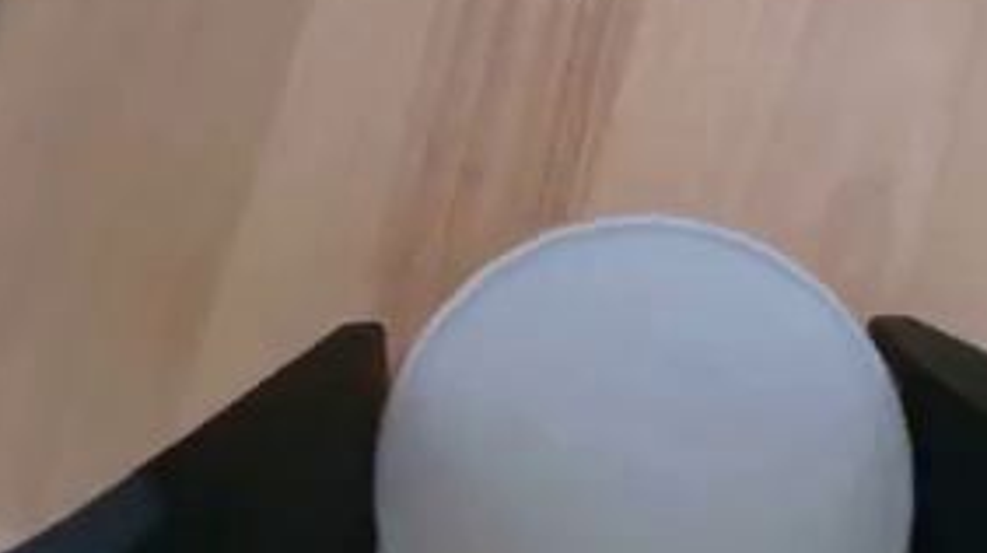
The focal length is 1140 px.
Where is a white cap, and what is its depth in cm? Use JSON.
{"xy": [645, 467], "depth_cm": 9.1}
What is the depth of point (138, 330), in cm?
15.9
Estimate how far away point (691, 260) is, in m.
0.09
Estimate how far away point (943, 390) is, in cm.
9.1
